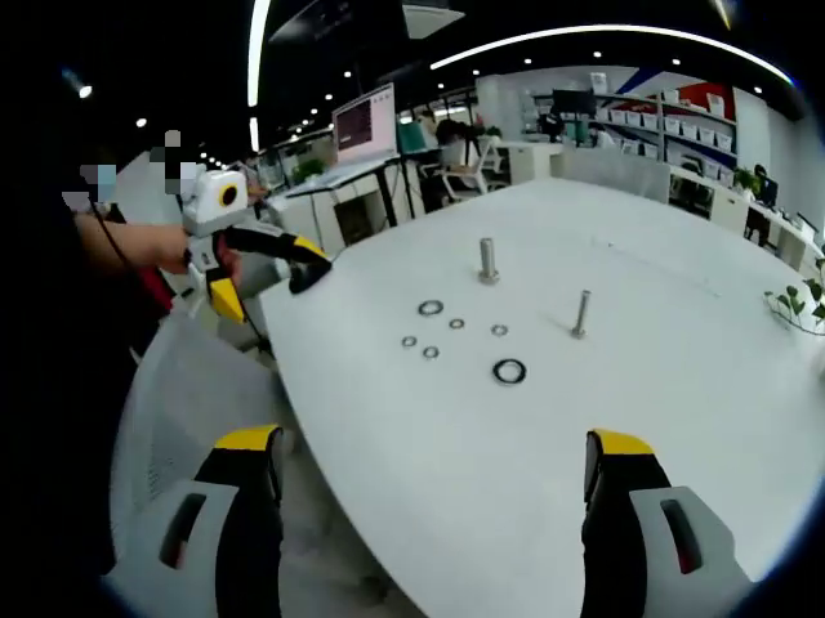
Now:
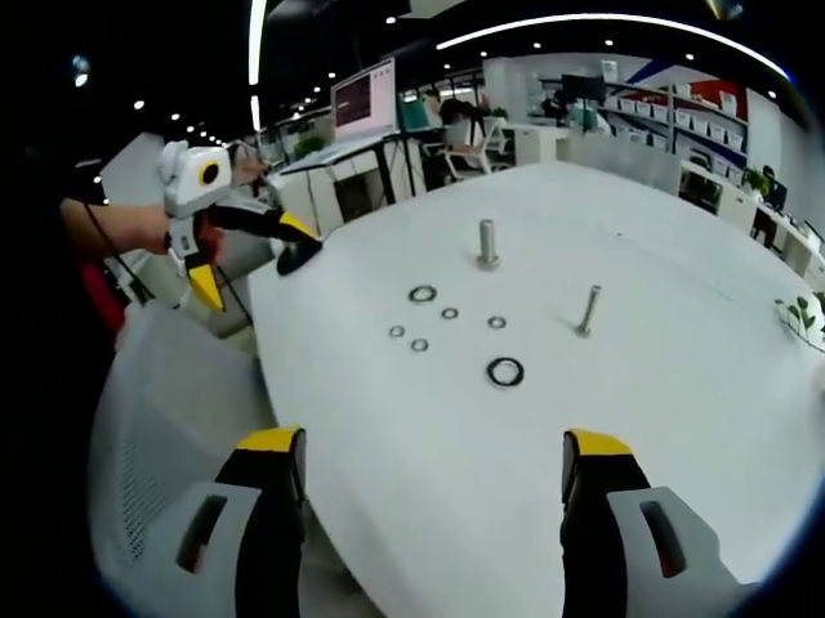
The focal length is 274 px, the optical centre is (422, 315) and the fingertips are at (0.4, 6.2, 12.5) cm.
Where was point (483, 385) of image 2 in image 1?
[489, 385]
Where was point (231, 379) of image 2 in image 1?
[253, 390]
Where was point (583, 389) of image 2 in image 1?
[583, 387]
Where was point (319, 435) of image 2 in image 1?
[338, 440]
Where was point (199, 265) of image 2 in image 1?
[220, 279]
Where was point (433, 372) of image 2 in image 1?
[442, 377]
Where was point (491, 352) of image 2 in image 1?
[495, 355]
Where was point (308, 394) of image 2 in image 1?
[325, 402]
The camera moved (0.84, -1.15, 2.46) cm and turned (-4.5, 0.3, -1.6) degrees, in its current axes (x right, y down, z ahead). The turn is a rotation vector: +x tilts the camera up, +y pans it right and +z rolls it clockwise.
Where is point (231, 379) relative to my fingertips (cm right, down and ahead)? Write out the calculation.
In image 1: (253, 390)
Lens distortion: too large to triangulate
Depth ≈ 24.6 cm
Right of the camera ≈ -21.3 cm
Down from the camera ≈ 7.1 cm
From the fingertips = (right, down, depth) − fingertips = (-21.3, 7.1, 24.6) − (0.4, 6.2, 12.5) = (-21.7, 0.9, 12.1) cm
Between the fingers? no
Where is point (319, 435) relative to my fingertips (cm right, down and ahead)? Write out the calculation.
In image 1: (338, 440)
Lens distortion: too large to triangulate
Depth ≈ 21.1 cm
Right of the camera ≈ -9.0 cm
Down from the camera ≈ 10.5 cm
From the fingertips = (right, down, depth) − fingertips = (-9.0, 10.5, 21.1) − (0.4, 6.2, 12.5) = (-9.4, 4.3, 8.6) cm
Between the fingers? no
